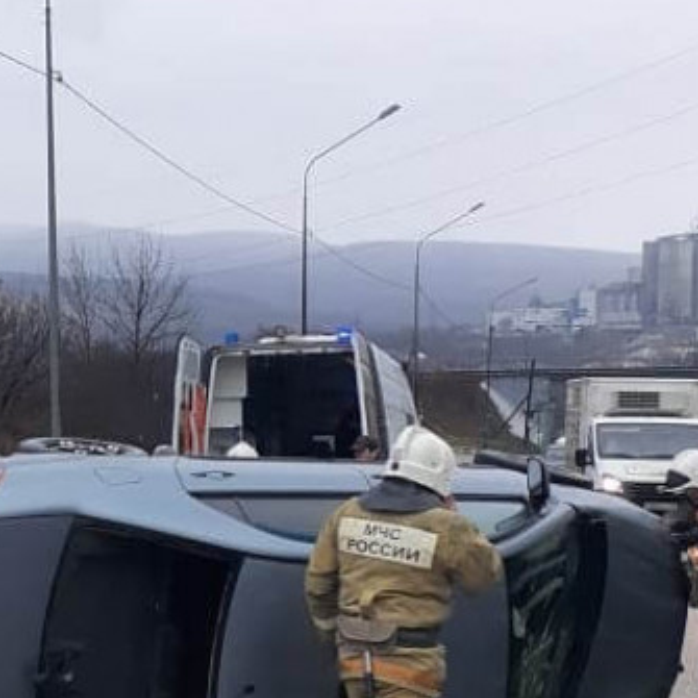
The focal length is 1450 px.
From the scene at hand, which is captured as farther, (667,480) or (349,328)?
(349,328)

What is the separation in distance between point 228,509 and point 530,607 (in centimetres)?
126

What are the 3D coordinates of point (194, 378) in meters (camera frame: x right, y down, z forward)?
(-1.66, 0.31, 15.60)

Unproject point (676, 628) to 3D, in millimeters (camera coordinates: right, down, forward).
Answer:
(1424, 1227, 6494)

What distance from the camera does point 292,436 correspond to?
1687 centimetres

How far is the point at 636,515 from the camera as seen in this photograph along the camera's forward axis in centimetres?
641

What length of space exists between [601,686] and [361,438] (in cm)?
853

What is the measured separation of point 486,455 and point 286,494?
1.87 m

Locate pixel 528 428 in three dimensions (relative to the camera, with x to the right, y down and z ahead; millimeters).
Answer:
(5258, 2375, 43846)

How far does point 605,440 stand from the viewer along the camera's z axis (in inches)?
941

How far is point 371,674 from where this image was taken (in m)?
4.79

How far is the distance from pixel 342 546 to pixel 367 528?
0.35 feet

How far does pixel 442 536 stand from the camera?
4832mm

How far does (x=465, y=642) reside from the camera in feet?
18.3

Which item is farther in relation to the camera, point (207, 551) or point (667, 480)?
point (667, 480)

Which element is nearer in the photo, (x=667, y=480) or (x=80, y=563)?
(x=80, y=563)

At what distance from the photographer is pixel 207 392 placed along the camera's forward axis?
1581 cm

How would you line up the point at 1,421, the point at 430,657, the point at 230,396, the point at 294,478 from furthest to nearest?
the point at 1,421
the point at 230,396
the point at 294,478
the point at 430,657

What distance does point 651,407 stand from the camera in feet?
88.8

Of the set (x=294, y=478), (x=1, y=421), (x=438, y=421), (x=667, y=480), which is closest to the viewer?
(x=294, y=478)

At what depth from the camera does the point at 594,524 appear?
6.24 meters

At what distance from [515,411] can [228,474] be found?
170ft

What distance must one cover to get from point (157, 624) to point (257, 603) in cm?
48
